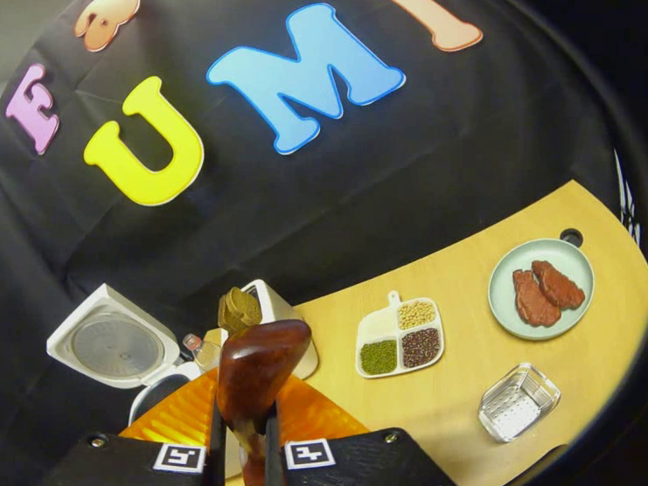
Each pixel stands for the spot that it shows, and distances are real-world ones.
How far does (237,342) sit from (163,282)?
0.82m

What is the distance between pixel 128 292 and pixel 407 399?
34.27 inches

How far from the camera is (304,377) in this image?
0.49 meters

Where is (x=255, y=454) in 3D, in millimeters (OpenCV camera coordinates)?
(-19, 100, 84)

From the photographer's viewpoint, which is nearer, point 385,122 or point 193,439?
point 193,439

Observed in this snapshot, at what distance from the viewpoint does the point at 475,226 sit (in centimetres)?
63.7

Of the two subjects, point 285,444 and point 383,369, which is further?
point 383,369

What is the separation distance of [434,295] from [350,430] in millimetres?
484

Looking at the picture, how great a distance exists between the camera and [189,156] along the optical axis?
22.32 inches

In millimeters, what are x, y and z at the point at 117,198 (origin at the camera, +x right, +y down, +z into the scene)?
(-546, -145, 604)

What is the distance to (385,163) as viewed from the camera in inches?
22.83

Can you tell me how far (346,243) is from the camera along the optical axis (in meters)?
0.69

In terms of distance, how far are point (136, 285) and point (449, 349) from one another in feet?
2.86

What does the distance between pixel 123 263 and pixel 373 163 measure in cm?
77.5

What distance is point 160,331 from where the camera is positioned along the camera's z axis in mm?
443

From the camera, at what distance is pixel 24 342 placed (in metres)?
0.49

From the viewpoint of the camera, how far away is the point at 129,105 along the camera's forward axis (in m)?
0.48

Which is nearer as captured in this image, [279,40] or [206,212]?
[279,40]

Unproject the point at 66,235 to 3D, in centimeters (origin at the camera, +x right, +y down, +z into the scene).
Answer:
(-82.8, -3.6, 63.4)

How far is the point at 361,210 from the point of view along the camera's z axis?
64.2 cm

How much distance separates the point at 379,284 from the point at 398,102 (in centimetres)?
44.3
